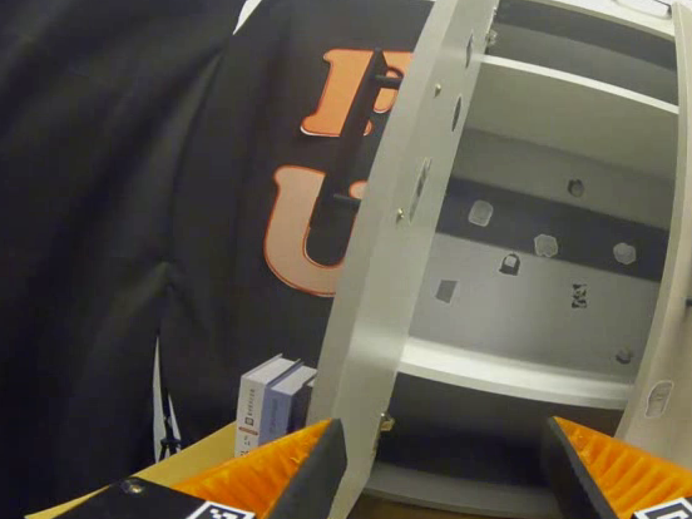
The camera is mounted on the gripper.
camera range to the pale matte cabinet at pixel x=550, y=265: 646 millimetres
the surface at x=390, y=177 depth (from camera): 208 millimetres
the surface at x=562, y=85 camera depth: 440 millimetres
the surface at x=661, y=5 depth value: 365 millimetres
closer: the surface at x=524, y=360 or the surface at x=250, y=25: the surface at x=524, y=360
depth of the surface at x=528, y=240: 658 millimetres
